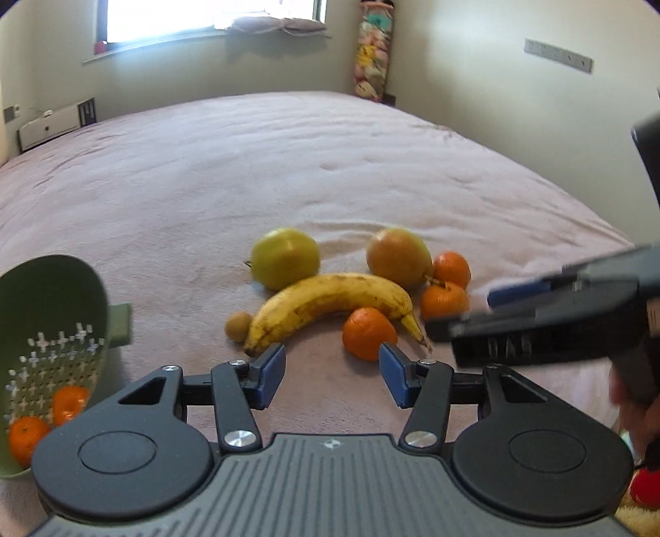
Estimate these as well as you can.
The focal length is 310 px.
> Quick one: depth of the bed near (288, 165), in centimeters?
approximately 55.3 cm
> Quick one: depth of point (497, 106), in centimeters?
approximately 144.3 cm
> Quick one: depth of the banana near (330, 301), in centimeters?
approximately 26.1 cm
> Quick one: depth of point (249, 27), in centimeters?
approximately 153.2 cm
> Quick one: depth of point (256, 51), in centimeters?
approximately 175.4 cm
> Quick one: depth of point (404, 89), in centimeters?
approximately 205.0 cm
